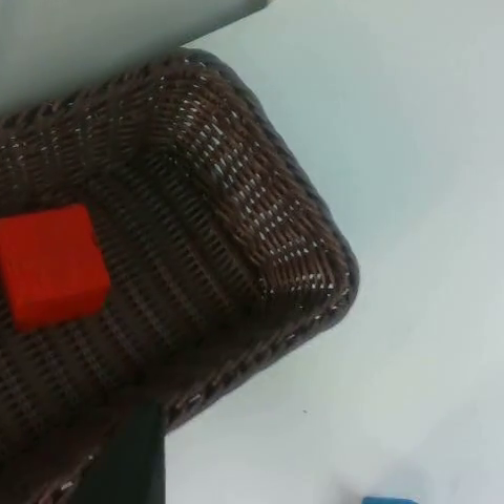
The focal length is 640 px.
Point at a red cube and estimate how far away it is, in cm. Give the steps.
Location: (49, 264)
Opposite edges: (2, 278), (99, 252)
Span in pixels = √((99 - 2)² + (278 - 252)²) = 100 px
Real span ≈ 5.1 cm
Depth = focal length × real span / span in pixels = 640 × 5.1 / 100 = 32.6 cm
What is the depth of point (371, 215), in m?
0.488
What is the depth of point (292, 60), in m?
0.511
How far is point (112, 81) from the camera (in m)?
0.373
